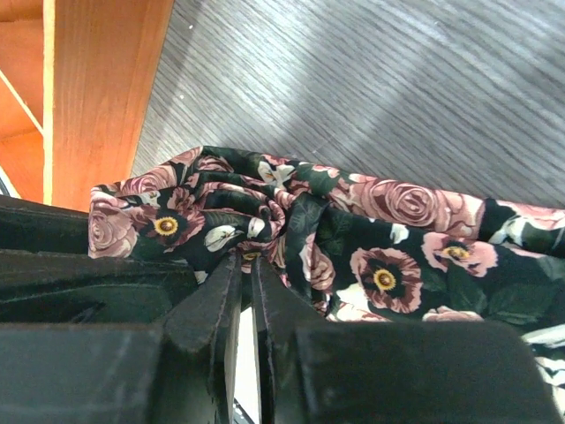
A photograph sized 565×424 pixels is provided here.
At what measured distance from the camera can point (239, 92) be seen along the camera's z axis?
0.15 metres

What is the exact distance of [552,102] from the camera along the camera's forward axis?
0.09m

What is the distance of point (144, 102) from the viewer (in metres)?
0.18

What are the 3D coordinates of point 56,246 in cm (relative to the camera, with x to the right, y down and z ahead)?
(-6.7, 1.0, 10.8)

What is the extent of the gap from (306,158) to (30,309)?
0.10 metres

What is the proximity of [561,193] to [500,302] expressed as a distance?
0.03 metres

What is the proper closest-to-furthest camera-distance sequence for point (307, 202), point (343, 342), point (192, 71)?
point (343, 342) → point (307, 202) → point (192, 71)

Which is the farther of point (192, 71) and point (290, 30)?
point (192, 71)

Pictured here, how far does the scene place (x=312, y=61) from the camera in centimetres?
12.3

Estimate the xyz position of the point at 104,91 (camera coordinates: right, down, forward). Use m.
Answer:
(-0.077, -0.052, 0.160)

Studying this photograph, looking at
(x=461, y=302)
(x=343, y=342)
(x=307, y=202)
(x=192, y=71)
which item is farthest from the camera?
(x=192, y=71)

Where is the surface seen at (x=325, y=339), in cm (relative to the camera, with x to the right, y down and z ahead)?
(0.4, 1.1, 3.4)

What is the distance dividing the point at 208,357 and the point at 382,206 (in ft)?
0.25

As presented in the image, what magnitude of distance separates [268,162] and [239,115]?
26 millimetres

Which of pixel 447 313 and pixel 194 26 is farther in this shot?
pixel 194 26

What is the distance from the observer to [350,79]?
118 millimetres

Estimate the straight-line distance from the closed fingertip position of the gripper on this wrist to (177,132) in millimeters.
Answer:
75

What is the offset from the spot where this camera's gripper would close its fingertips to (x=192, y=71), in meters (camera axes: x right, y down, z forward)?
(-0.023, -0.079, 0.010)

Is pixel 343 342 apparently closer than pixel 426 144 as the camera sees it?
Yes

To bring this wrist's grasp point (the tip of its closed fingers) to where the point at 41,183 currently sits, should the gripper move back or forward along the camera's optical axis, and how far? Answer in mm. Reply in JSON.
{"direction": "forward", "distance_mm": 86}

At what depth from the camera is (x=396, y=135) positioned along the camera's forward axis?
4.54 inches

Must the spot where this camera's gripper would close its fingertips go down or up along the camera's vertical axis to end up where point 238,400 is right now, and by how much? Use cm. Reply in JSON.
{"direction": "down", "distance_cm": 9.9}

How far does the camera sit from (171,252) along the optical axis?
0.11m

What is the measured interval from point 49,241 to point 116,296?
0.03m

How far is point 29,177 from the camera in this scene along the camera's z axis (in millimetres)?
233

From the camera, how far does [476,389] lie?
0.03m

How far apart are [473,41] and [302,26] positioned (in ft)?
0.17
